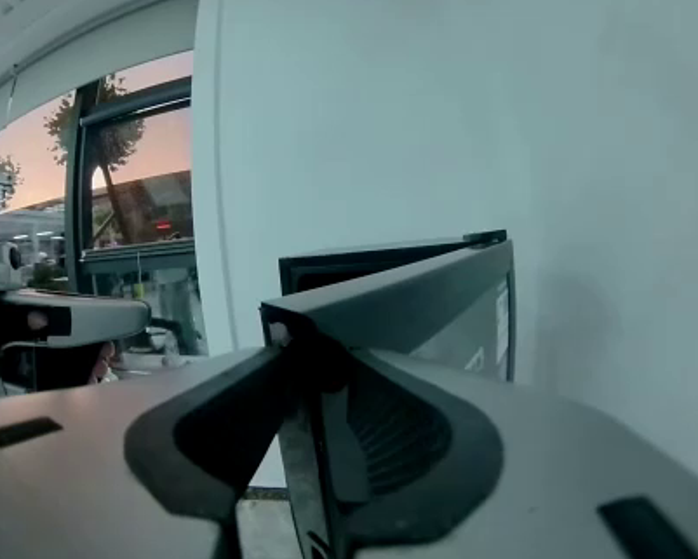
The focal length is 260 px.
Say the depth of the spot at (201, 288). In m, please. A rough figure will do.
Close to 0.81 m.

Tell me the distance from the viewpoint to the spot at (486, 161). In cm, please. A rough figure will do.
78 cm.

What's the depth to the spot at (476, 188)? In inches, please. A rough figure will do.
It's 32 in away.

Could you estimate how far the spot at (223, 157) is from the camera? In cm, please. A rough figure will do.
76 cm, roughly.

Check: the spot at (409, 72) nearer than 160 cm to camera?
yes

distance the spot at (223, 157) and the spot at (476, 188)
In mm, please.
Best guess: 869 mm.

